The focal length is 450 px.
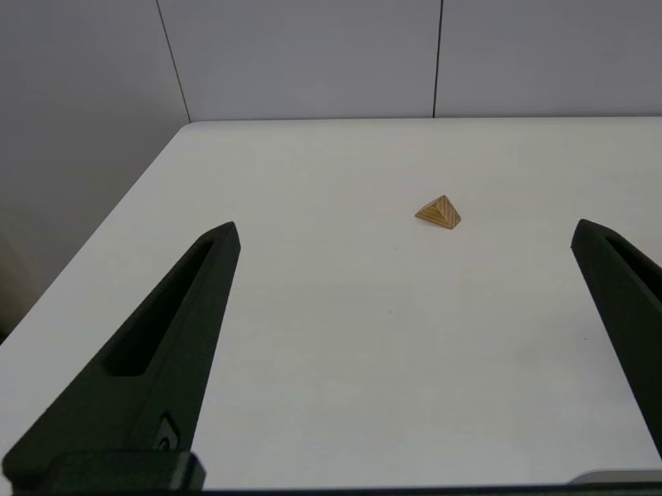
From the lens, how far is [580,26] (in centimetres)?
59.9

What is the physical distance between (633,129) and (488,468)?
1.972 feet

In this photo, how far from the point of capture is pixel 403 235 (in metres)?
0.47

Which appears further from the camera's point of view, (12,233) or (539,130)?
(12,233)

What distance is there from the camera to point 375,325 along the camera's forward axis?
14.70 inches

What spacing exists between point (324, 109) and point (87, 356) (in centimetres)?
49.7

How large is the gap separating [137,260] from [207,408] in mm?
201

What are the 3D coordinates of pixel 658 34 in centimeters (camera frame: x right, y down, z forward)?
(47.2, -31.0, 59.4)

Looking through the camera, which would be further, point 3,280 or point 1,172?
point 3,280

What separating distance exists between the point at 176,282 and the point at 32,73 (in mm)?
807

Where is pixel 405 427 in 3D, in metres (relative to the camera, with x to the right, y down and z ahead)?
(0.052, 0.123, 0.299)

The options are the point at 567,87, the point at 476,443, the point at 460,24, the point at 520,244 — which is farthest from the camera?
the point at 567,87

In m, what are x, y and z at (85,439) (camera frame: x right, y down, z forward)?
(-0.033, 0.026, 0.064)

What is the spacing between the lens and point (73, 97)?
750 millimetres

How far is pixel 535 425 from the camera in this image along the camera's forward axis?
0.29 metres

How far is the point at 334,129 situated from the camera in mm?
686

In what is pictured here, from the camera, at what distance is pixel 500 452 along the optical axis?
278 mm

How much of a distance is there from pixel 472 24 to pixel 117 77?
53.9 centimetres

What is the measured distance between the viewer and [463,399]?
31.2 cm

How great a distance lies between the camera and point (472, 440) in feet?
0.94

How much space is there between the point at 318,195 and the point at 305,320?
0.20 meters

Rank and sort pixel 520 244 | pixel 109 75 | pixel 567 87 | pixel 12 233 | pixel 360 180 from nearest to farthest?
pixel 520 244, pixel 360 180, pixel 567 87, pixel 109 75, pixel 12 233

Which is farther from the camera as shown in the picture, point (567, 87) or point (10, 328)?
point (10, 328)
